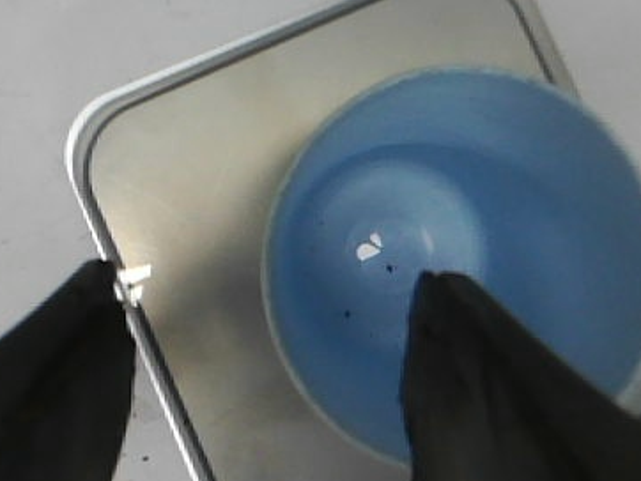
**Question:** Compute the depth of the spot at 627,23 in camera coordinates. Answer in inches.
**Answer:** Roughly 11.4 in.

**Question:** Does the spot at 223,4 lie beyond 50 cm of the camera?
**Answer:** no

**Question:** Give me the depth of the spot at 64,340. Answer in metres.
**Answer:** The depth is 0.095 m.

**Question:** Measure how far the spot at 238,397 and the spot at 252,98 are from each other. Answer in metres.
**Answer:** Just about 0.081 m.

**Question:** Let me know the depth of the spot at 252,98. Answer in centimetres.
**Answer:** Roughly 23.6 cm from the viewpoint.

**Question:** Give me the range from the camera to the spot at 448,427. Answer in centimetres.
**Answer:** About 11.1 cm.

